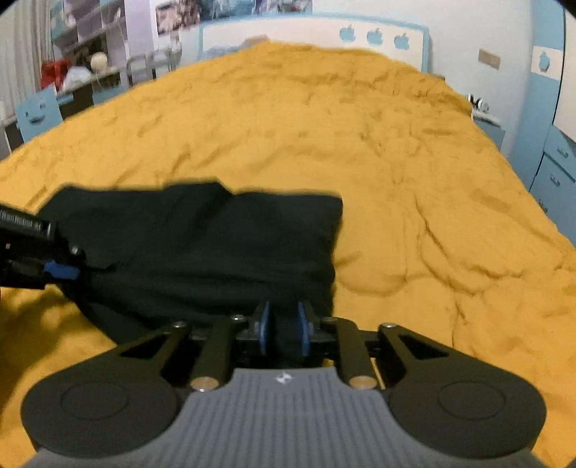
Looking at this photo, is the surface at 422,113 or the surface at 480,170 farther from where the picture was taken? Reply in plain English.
The surface at 422,113 is more distant.

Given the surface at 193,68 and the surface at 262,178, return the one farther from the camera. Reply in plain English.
Looks like the surface at 193,68.

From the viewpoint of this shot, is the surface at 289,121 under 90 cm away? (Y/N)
Y

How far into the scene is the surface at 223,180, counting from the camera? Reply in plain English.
I'd estimate 32.4 cm.

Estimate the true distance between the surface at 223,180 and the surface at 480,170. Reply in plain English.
It's about 42.7 cm.

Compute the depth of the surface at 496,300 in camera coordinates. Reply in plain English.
Roughly 16.6 cm.

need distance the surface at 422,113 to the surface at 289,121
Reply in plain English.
Approximately 42.4 cm.

